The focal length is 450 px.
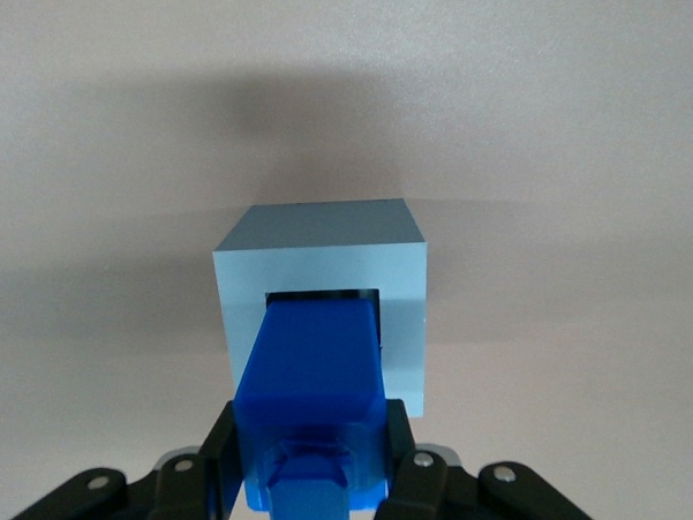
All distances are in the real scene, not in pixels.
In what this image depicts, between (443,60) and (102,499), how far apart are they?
0.781 feet

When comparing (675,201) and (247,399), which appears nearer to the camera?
(247,399)

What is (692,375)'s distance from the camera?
303 millimetres

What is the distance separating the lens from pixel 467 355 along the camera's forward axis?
0.976ft

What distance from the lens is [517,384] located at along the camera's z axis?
305mm

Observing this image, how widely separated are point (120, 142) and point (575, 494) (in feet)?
1.318

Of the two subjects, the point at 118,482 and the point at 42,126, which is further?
the point at 42,126

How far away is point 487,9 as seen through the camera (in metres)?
0.230

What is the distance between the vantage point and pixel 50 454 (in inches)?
12.79

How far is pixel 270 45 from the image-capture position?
0.235 m

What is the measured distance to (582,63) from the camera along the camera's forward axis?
0.238 meters

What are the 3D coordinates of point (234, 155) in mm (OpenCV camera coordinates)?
(-64, -60, 254)

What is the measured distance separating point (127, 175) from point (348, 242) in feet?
0.492

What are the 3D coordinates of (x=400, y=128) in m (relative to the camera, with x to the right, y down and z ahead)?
(0.030, -0.074, 0.249)

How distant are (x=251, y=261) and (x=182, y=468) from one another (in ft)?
0.323

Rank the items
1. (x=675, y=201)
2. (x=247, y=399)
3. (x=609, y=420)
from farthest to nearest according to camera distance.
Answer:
(x=609, y=420), (x=675, y=201), (x=247, y=399)

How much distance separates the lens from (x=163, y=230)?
0.268 metres

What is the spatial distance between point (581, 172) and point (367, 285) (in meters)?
0.156

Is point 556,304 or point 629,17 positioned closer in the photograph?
point 629,17

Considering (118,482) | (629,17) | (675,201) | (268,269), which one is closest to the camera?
(118,482)

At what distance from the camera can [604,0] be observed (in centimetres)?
22.8

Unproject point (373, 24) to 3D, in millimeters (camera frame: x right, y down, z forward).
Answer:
(14, -124, 232)

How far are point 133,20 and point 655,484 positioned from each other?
1.538ft
